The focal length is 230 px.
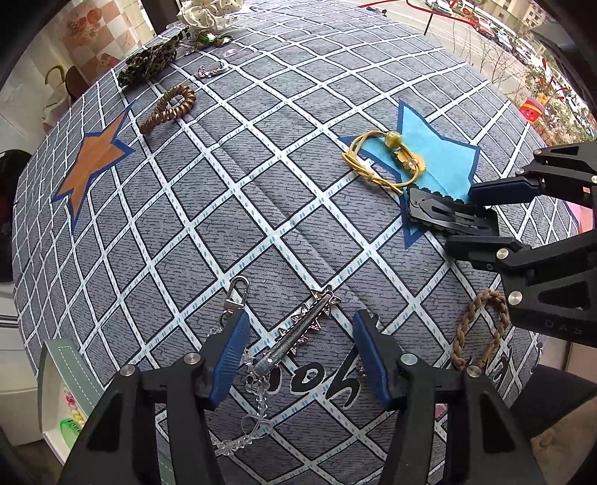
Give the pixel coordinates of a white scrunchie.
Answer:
(209,13)

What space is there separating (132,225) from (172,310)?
0.076m

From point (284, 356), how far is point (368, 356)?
54 mm

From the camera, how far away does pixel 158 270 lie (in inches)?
5.29

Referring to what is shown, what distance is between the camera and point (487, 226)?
12.6 centimetres

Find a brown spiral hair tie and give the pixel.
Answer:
[168, 108]

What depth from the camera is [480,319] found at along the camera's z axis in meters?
0.121

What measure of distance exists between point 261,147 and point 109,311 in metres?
0.172

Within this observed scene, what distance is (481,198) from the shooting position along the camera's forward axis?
4.99 inches

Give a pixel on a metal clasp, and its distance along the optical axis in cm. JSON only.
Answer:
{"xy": [236, 294], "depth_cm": 13.1}

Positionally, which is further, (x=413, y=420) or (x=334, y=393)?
(x=334, y=393)

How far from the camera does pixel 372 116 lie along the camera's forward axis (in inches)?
6.17

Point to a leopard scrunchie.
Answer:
(149, 62)

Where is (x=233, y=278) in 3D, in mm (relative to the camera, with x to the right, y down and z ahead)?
(-40, 14, 132)

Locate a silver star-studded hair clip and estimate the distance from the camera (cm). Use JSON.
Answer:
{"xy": [302, 331], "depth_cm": 12.2}

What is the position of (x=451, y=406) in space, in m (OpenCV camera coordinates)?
(0.052, 0.052, 0.054)

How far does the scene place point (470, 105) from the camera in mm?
165

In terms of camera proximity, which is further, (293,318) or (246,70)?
(246,70)

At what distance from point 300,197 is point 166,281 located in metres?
0.103

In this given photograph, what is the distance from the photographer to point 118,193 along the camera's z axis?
0.488 ft

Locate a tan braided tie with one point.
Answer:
(481, 328)

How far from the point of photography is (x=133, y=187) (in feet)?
0.489
